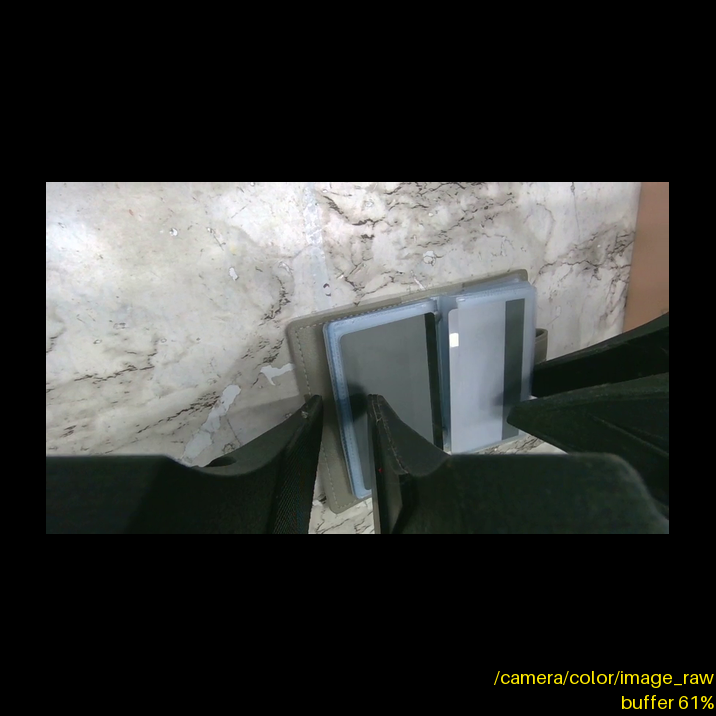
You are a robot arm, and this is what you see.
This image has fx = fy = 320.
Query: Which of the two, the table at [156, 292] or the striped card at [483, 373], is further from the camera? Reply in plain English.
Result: In this photo, of the table at [156, 292] and the striped card at [483, 373], the more distant one is the striped card.
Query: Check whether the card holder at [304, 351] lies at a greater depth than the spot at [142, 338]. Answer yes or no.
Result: Yes
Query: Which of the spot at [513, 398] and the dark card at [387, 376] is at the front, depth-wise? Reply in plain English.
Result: The nearer to the camera, of the spot at [513, 398] and the dark card at [387, 376], is the dark card at [387, 376].
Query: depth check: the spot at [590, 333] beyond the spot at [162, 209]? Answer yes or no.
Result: Yes
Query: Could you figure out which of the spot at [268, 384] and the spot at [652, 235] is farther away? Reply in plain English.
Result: Of the spot at [268, 384] and the spot at [652, 235], the one farther from the camera is the spot at [652, 235].
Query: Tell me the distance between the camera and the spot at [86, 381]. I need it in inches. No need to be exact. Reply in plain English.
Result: From the look of it, the spot at [86, 381] is 4 in from the camera.
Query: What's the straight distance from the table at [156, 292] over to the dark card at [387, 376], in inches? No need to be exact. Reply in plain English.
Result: Measured in 3D, the distance from the table at [156, 292] to the dark card at [387, 376] is 4 in.
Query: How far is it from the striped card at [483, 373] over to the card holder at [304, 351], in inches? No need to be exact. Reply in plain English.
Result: Straight-line distance, the striped card at [483, 373] to the card holder at [304, 351]: 4 in.
